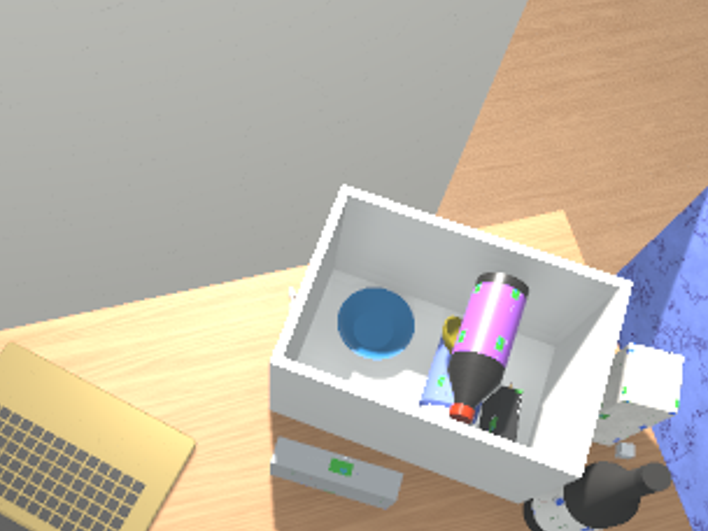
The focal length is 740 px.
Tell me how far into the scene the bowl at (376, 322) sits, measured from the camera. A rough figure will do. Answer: 1.14 meters
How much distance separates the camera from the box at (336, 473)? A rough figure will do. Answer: 0.95 meters
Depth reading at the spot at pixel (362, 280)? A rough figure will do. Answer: 1.17 meters
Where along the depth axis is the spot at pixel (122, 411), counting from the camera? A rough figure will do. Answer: 1.03 meters
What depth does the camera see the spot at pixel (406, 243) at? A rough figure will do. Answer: 1.04 meters
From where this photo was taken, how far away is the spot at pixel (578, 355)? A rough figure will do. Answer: 1.02 meters
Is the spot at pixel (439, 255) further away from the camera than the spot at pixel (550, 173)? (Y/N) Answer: N
